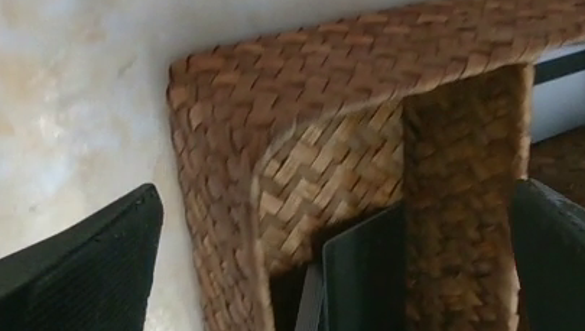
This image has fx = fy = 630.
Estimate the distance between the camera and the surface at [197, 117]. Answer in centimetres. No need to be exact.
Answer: 22 centimetres.
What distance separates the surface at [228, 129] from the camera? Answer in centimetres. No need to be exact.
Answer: 19 centimetres.
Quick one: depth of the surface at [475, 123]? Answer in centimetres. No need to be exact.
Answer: 24 centimetres.
